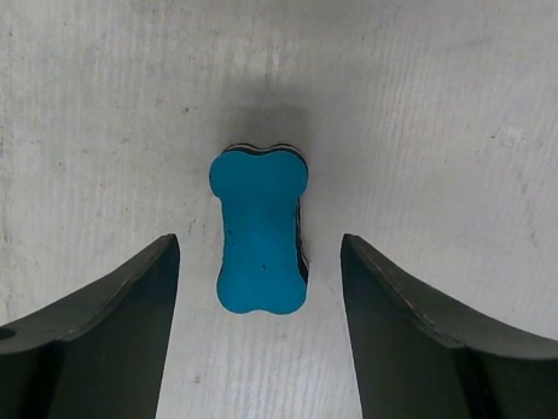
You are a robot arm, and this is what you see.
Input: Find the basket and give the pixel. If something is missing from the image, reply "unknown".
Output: unknown
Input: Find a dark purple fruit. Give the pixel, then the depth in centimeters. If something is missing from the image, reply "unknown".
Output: unknown
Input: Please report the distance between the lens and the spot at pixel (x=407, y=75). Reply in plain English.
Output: 19.8cm, roughly.
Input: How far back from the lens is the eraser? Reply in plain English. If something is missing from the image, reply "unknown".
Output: Depth: 19.6cm.
